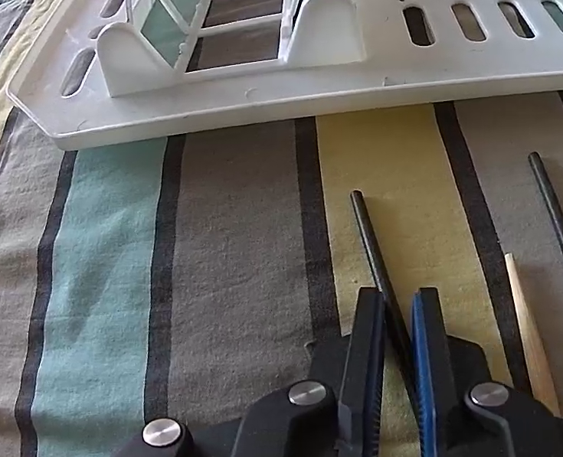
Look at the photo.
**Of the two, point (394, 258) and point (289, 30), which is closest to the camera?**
point (394, 258)

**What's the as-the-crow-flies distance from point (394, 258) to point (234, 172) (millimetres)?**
64

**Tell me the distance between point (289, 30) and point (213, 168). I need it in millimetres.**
68

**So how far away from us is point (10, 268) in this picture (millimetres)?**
165

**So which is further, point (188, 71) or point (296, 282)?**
point (188, 71)

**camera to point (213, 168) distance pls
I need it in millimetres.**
169

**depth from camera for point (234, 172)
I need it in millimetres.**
166

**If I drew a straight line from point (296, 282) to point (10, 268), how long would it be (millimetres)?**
117

